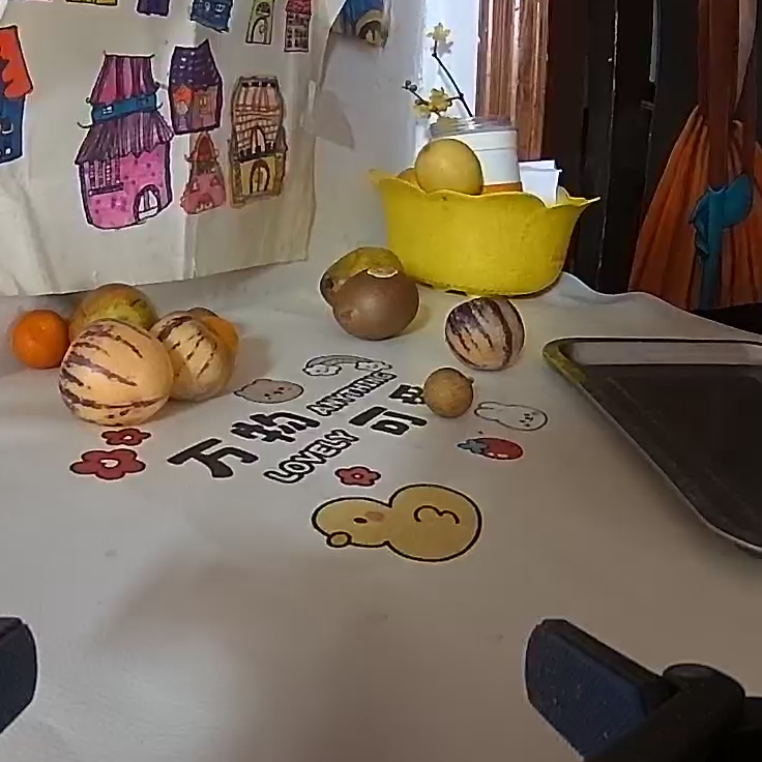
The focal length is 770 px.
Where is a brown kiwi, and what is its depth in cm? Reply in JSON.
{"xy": [379, 302], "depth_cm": 50.3}
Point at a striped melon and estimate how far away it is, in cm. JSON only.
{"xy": [115, 369], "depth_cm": 33.4}
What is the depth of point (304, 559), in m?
0.259
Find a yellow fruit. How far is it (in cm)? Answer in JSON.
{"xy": [448, 163], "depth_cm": 59.2}
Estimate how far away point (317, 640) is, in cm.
21.9
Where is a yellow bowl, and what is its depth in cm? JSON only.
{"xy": [460, 242], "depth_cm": 62.8}
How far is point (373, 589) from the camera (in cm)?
24.5
